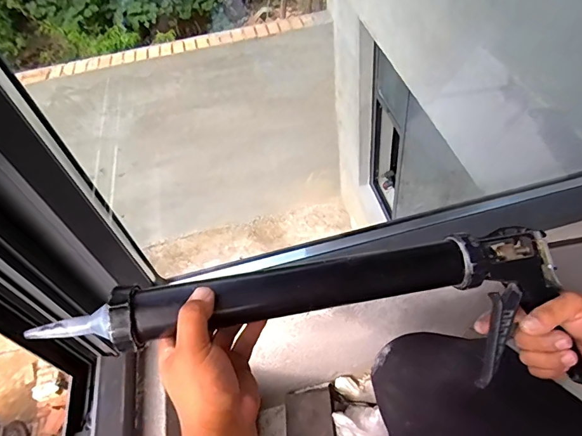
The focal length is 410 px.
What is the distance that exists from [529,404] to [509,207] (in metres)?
0.34

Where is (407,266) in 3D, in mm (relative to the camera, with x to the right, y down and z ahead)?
(128, 53, 445)

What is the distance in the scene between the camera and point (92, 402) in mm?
586

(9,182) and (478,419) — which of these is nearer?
(9,182)

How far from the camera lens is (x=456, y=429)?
0.52 meters

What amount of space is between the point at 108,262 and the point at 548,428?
0.57 meters

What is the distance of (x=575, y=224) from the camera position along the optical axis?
723 millimetres

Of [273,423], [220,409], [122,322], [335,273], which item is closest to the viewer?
[220,409]

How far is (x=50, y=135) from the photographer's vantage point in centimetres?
43.6

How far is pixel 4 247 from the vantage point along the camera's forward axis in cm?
42.9

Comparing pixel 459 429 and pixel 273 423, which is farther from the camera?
pixel 273 423

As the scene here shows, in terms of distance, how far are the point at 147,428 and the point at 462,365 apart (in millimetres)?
458

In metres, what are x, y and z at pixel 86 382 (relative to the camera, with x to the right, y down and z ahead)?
(-0.288, 0.233, 0.600)

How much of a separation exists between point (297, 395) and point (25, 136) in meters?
0.75

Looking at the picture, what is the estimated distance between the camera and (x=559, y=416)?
47.7 cm

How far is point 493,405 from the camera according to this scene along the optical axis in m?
0.51

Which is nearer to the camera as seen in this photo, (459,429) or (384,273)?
(384,273)

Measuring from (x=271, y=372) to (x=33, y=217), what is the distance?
555 millimetres

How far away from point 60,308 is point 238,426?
0.953ft

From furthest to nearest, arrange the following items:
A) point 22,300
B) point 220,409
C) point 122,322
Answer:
point 22,300 → point 122,322 → point 220,409

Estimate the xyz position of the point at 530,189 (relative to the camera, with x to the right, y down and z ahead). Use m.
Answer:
(0.426, -0.050, 0.714)

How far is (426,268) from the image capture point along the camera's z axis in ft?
1.46

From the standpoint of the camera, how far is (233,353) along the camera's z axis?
43.5 centimetres
